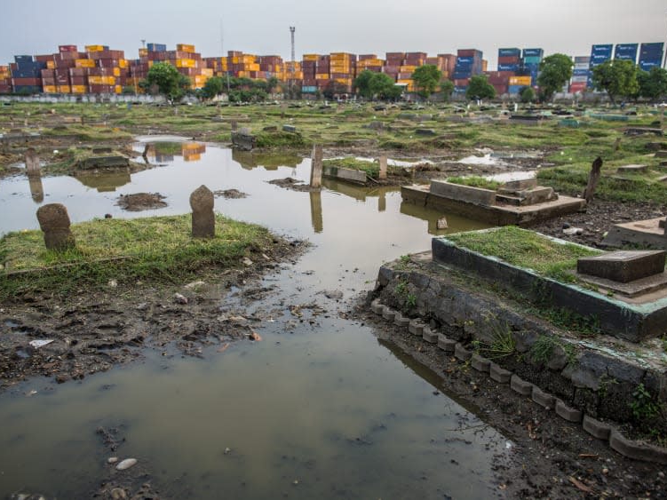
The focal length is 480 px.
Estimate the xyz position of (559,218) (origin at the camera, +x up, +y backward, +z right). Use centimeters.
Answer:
(81, -1231, 572)

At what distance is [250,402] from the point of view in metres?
5.08

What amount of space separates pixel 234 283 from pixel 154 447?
387 centimetres

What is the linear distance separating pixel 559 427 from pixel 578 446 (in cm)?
26

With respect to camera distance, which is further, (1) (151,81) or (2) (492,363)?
(1) (151,81)

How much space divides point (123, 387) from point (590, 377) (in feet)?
15.6

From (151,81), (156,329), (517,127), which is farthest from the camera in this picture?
(151,81)

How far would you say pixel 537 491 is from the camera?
3.88 metres

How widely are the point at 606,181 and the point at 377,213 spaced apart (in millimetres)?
7539

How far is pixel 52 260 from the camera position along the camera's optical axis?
25.6 ft

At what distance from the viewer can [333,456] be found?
431 centimetres

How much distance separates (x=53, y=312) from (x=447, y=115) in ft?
154

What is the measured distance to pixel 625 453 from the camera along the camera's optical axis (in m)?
4.14

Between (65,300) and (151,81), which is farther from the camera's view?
(151,81)

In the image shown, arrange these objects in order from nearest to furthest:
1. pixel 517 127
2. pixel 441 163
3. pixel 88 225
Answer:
pixel 88 225
pixel 441 163
pixel 517 127

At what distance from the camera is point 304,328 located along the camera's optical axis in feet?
22.0

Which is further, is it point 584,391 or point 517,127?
point 517,127

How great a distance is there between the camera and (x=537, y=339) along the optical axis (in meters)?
5.07

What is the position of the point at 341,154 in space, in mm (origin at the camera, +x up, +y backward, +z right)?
(4768, -24223, 398)

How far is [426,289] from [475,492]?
9.98 ft

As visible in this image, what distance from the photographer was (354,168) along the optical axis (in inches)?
704

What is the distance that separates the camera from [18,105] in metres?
66.6

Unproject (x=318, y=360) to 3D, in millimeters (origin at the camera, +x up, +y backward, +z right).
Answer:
(-1345, -5897, -185)
